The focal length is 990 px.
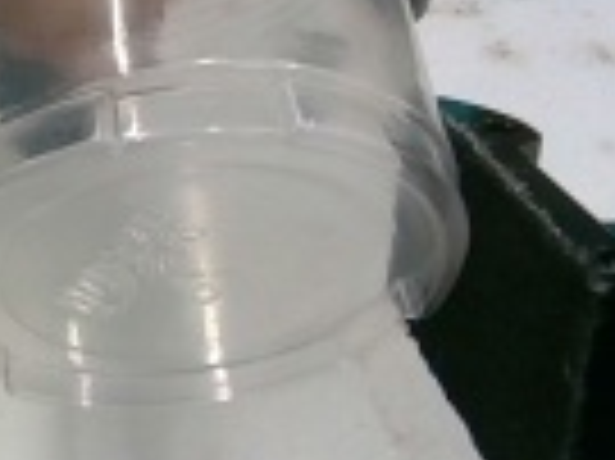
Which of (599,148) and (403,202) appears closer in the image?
(403,202)

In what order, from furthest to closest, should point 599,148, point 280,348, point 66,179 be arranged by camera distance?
1. point 599,148
2. point 280,348
3. point 66,179

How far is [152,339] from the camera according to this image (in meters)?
0.094

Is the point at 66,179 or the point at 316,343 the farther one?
the point at 316,343

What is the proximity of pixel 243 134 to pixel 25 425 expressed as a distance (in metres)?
0.200

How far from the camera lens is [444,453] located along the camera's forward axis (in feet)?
0.878

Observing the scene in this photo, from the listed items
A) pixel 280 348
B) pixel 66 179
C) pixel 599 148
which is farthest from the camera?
pixel 599 148

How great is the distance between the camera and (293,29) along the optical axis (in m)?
0.083

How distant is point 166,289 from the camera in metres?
0.090

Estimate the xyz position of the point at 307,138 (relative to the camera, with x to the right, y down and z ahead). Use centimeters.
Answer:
(0.0, -0.7, 8.0)

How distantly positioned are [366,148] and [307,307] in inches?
0.74

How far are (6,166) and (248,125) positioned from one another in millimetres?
19

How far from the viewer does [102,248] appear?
0.084 meters

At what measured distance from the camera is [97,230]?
0.270 ft

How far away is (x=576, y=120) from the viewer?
387 mm

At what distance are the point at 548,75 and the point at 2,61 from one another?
356mm

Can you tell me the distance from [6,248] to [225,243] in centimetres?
1.9

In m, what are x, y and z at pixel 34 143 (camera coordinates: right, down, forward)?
(-0.021, -0.007, 0.075)

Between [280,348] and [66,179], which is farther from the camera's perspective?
[280,348]

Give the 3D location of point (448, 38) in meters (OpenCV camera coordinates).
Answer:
(0.056, -0.079, 0.428)

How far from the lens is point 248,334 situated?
96 mm

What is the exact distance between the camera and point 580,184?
359 mm
